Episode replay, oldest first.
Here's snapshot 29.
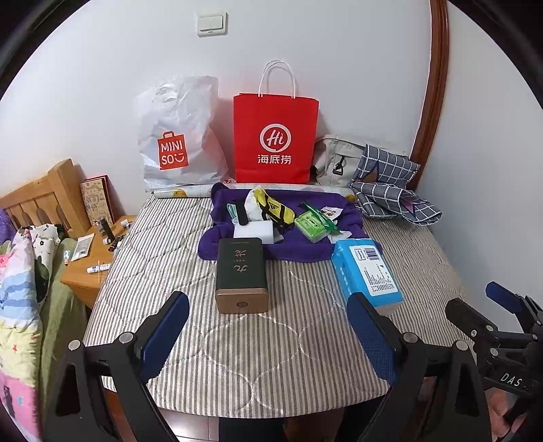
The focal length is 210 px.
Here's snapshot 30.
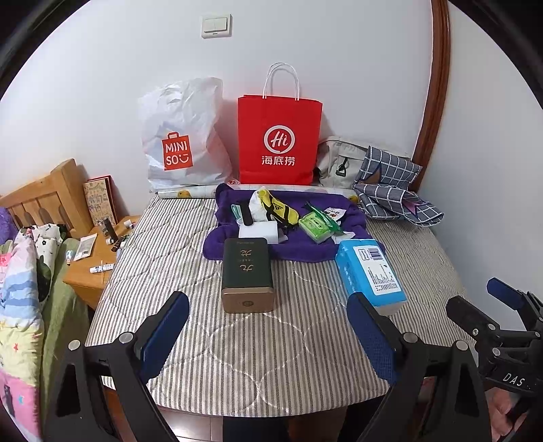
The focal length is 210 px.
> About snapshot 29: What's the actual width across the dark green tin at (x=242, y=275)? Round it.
8 cm
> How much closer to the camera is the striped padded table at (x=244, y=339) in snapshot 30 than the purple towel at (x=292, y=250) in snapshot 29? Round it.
11 cm
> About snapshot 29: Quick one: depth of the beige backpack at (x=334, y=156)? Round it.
59 cm
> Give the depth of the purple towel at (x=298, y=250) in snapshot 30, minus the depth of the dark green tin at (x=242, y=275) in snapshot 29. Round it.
10 cm
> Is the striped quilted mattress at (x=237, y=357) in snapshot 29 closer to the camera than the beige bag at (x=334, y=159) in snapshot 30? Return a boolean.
true
